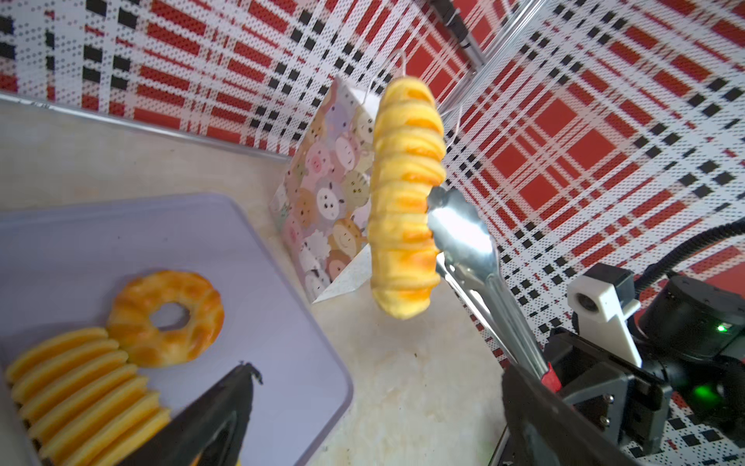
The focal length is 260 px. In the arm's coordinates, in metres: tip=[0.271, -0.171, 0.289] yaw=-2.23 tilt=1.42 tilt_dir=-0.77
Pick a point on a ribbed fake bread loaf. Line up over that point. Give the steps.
Ribbed fake bread loaf: at (404, 202)
Where the gripper would land: below the image
Gap right in the image ≈ 0.005 m
Gap up in the image ≈ 0.088 m
Image right, in the arm's axes = (cos(yaw), sin(yaw)) = (cos(-2.23), sin(-2.23)) = (-0.612, -0.790)
Image up, in the arm's axes = (-sin(yaw), cos(yaw)) = (0.790, -0.612)
Move = gap right × image right + gap up × image up = 0.005 × (-0.612, -0.790) + 0.088 × (0.790, -0.612) = (0.066, -0.058) m
Target = tip + move = (0.271, -0.171) + (0.066, -0.058) = (0.337, -0.229) m
Distance to move = √(0.066² + (-0.058)²) = 0.088 m
Lined up before moving (within 0.02 m)? 0.088 ≥ 0.02, so no
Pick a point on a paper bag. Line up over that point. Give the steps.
Paper bag: at (330, 193)
Where the gripper would land: below the image
Gap right in the image ≈ 0.005 m
Gap up in the image ≈ 0.300 m
Image right, in the arm's axes = (cos(yaw), sin(yaw)) = (cos(-2.23), sin(-2.23)) = (-0.612, -0.790)
Image up, in the arm's axes = (-sin(yaw), cos(yaw)) = (0.790, -0.612)
Move = gap right × image right + gap up × image up = 0.005 × (-0.612, -0.790) + 0.300 × (0.790, -0.612) = (0.234, -0.188) m
Target = tip + move = (0.271, -0.171) + (0.234, -0.188) = (0.505, -0.359) m
Distance to move = √(0.234² + (-0.188)²) = 0.300 m
Lined up before moving (within 0.02 m)? 0.300 ≥ 0.02, so no
